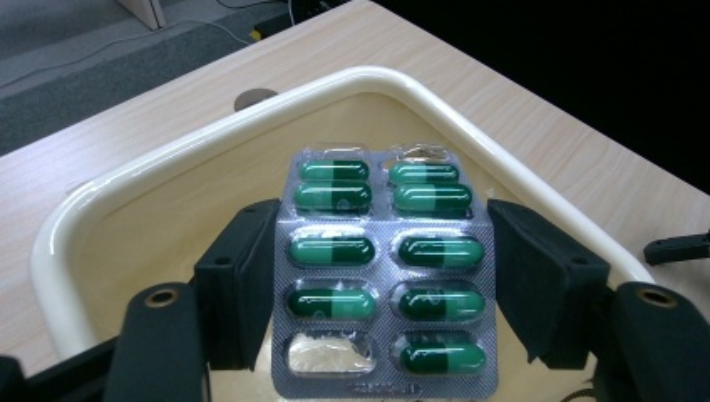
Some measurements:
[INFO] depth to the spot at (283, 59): 16.0 inches.
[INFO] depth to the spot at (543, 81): 27.4 inches.
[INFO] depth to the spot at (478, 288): 3.4 inches.
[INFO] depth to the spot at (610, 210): 13.2 inches.
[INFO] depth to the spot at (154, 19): 55.5 inches.
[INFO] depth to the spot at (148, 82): 50.4 inches.
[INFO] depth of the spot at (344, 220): 3.5 inches.
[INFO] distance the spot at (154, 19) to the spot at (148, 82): 12.8 inches.
